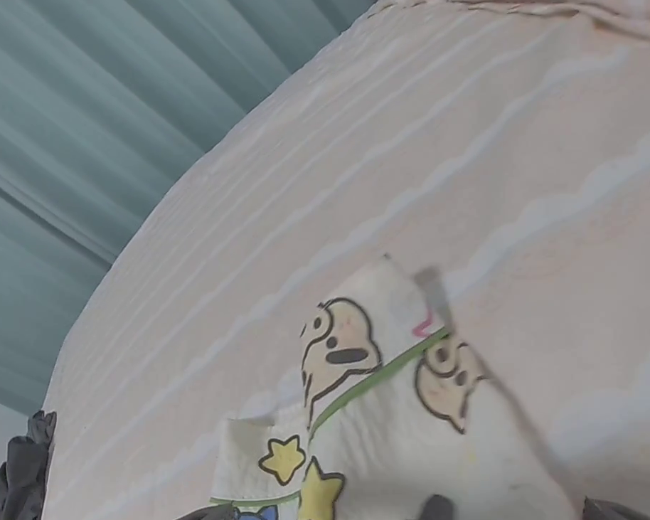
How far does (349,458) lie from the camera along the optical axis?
0.106 m

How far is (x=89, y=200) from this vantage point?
1383mm

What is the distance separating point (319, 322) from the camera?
14.3 centimetres

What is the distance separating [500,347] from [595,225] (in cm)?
5.9

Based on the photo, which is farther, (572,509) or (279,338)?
(279,338)

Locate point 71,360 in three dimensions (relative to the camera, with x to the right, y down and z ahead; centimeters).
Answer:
(-73.0, 24.9, 94.0)

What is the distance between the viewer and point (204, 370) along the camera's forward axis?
0.854 feet

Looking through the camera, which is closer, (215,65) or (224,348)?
(224,348)

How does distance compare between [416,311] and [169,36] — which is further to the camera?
[169,36]

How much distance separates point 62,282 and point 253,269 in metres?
1.702

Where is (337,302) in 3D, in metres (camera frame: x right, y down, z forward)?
(0.005, 0.016, 0.142)

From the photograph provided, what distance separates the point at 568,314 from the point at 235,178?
1.723 ft

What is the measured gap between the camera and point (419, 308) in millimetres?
127

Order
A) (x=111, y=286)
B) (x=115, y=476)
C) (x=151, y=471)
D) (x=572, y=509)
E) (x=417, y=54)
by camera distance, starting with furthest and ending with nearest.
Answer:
(x=111, y=286) → (x=417, y=54) → (x=115, y=476) → (x=151, y=471) → (x=572, y=509)

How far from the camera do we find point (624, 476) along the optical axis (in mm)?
62

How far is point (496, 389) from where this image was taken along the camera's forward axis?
0.330ft

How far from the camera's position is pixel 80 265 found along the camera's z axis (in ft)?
5.020

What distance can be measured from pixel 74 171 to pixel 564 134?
1.604 meters

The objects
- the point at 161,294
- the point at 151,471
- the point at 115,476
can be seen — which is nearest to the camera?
the point at 151,471

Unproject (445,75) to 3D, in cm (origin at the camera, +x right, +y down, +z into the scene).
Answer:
(9.1, -15.3, 27.9)

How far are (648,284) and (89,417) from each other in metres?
0.626

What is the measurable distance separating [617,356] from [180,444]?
10.08 inches

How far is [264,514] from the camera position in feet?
0.406
